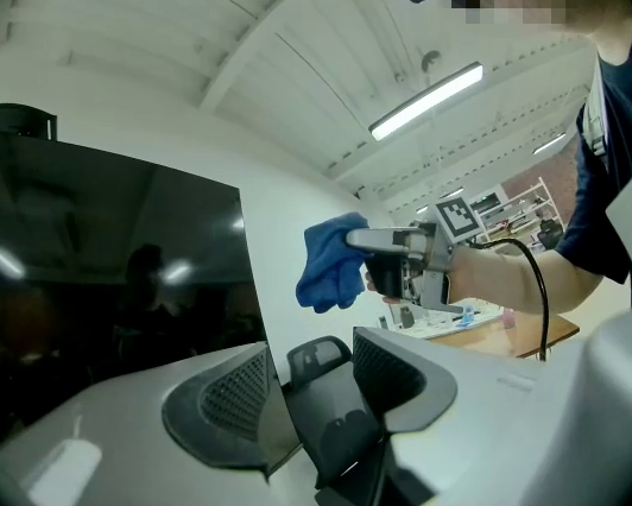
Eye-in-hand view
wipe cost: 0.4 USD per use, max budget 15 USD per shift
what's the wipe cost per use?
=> The wipe cost is 0.4 USD per use.
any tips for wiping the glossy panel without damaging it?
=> Wipe it with light, even pressure and don't let the hard gripper jaws touch the surface.
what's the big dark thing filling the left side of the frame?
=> a black screen, looks like a monitor or TV
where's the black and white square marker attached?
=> It's on the gripper device the person is holding, next to their wrist.
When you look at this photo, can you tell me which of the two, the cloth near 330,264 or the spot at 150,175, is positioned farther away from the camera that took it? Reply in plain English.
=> Between the cloth near 330,264 and the spot at 150,175, the object deeper in the scene is the spot at 150,175.
